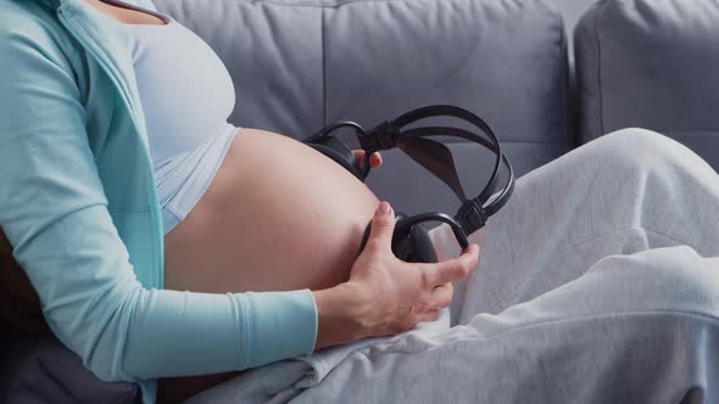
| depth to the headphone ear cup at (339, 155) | 1.42 metres. |
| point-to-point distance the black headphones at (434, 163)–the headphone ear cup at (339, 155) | 0.11 metres. |
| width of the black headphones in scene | 0.19 metres. |
